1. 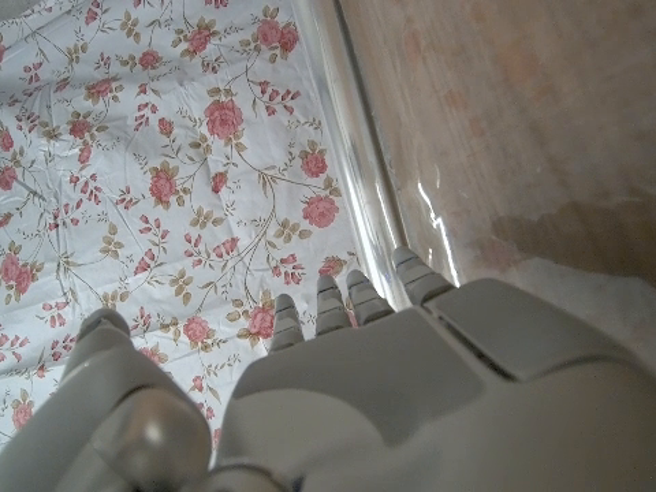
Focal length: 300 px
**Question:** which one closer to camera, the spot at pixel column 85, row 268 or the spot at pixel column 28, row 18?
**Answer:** The spot at pixel column 85, row 268.

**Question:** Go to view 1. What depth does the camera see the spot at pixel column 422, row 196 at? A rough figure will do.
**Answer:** 23 centimeters.

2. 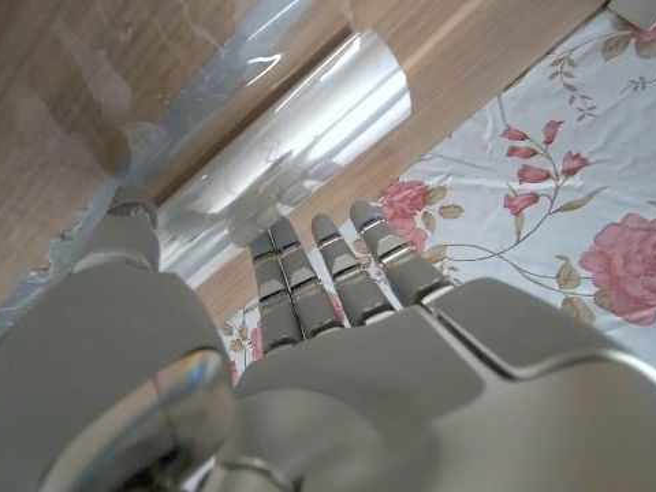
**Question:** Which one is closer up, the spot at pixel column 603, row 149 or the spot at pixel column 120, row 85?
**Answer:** The spot at pixel column 120, row 85.

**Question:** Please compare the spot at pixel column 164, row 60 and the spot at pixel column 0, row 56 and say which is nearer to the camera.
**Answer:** The spot at pixel column 0, row 56.

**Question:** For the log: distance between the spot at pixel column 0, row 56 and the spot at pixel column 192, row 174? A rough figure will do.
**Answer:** 8 centimeters.

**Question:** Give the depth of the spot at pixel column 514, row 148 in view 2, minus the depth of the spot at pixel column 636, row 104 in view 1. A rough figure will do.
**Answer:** 26 centimeters.

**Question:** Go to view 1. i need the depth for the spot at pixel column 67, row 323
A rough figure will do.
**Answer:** 56 centimeters.

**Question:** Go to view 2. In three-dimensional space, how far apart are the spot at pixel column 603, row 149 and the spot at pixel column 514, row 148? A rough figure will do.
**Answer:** 7 centimeters.

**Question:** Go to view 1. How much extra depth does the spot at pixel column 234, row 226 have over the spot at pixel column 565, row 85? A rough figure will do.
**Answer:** 48 centimeters.

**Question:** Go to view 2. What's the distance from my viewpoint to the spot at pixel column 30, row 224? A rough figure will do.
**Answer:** 11 centimeters.

